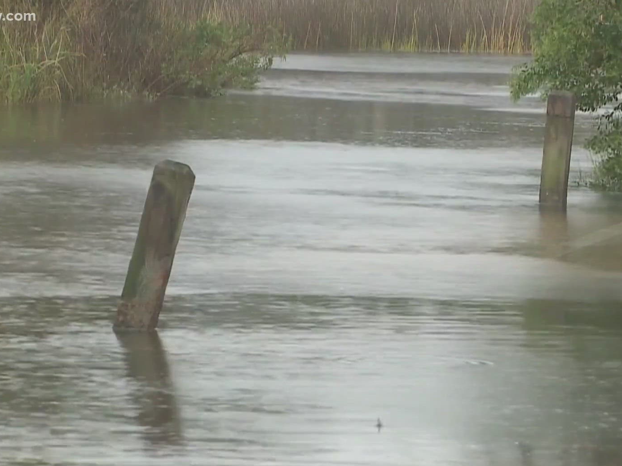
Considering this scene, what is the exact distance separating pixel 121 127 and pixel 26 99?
6355 mm

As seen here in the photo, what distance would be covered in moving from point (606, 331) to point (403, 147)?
2346cm

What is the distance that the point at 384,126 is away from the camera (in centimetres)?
4853

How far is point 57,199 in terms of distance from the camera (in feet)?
102

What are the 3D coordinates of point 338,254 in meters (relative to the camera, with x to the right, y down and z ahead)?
(0.18, 0.14, 25.03)

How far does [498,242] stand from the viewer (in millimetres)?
26478

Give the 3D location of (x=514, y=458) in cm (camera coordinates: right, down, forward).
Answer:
(72, 80, 1386)

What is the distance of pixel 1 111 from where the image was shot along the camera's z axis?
49.3 metres

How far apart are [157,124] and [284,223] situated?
1923cm

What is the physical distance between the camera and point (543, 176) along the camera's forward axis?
101ft

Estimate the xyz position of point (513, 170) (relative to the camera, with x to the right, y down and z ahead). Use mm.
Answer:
(1975, -614, 38052)

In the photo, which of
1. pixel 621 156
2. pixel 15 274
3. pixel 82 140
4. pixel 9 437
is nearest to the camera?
pixel 9 437

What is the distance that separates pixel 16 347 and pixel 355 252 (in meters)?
7.53

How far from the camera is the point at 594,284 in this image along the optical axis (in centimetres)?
2258

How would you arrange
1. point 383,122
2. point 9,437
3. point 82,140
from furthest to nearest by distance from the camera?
point 383,122 → point 82,140 → point 9,437

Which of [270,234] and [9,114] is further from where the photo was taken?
[9,114]

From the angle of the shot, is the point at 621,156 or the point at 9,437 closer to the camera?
the point at 9,437

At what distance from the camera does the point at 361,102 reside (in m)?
56.8

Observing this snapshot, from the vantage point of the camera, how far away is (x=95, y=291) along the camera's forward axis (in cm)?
2149

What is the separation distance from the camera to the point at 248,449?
13.9 m

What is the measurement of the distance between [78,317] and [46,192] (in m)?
12.4

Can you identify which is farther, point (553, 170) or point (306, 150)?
point (306, 150)

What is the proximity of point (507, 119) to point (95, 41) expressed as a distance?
670 cm
